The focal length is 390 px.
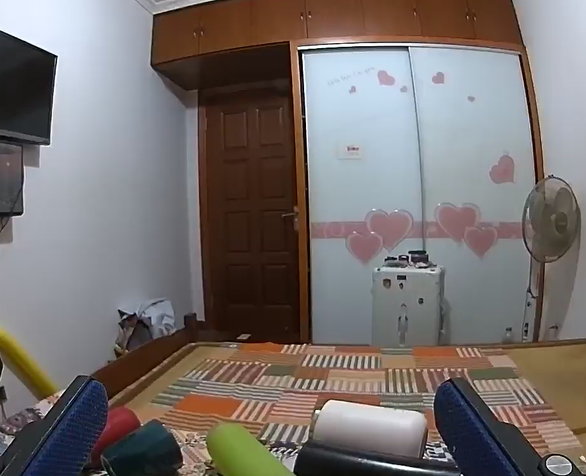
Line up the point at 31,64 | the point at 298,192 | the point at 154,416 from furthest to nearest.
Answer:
the point at 298,192
the point at 31,64
the point at 154,416

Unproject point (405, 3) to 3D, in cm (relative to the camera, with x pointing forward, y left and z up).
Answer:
(218.5, -75.9, 156.3)

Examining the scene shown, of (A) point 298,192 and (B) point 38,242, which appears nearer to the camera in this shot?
(B) point 38,242

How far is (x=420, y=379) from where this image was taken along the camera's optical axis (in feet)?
3.80

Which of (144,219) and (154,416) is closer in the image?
(154,416)

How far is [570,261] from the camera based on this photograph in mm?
1758

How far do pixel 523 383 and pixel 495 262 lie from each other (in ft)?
4.25

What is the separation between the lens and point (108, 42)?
76.54 inches

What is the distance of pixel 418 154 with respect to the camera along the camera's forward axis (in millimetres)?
2258

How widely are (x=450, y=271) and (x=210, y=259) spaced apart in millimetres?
1866

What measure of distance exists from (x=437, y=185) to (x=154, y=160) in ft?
6.15

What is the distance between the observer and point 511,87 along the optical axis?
6.928 ft

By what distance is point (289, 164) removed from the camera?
3.00 meters

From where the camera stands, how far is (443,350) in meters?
1.44

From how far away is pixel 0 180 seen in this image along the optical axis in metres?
1.17

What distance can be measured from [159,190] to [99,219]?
2.537 feet

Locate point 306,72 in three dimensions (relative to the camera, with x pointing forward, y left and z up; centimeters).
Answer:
(236.4, -9.5, 106.6)

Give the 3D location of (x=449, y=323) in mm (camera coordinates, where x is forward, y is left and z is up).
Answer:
(2239, -969, -505)

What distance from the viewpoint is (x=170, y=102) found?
2.84 m

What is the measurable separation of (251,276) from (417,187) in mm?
1491

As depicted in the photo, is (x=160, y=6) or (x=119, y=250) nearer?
(x=119, y=250)

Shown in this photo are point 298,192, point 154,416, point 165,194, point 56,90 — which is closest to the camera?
point 154,416

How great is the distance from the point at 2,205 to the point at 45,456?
153.1 cm
